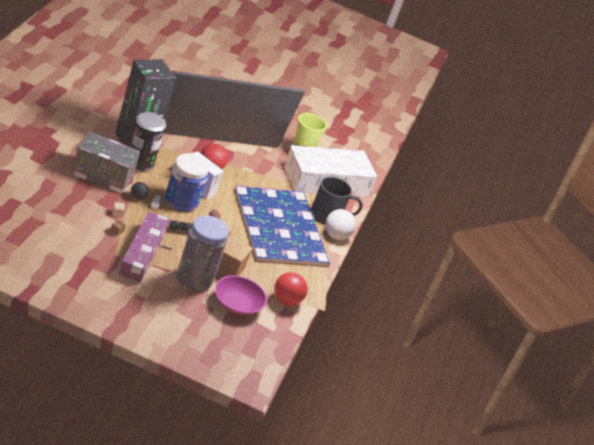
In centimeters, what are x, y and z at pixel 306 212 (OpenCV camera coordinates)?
(2.2, -2.2, 279.8)

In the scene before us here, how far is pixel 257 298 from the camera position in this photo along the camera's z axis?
8.249 feet

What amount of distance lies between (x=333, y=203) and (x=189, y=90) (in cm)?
41.3

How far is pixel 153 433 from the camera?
11.037 feet

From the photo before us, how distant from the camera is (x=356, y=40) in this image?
11.638ft

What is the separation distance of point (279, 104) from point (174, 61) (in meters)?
0.428

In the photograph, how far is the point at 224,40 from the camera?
3323 mm

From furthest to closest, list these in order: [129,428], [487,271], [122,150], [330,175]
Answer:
1. [487,271]
2. [129,428]
3. [330,175]
4. [122,150]

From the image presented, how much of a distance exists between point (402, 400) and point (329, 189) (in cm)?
114.3

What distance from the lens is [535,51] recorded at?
595.1cm

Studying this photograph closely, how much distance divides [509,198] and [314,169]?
2138 mm

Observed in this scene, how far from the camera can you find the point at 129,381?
3487 mm

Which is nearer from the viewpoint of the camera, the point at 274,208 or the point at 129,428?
the point at 274,208

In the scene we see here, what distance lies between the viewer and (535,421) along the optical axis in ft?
12.672

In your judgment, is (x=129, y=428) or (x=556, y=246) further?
(x=556, y=246)

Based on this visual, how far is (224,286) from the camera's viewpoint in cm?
251.0

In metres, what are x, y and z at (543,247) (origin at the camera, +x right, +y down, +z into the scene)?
(0.756, 0.075, 3.791)
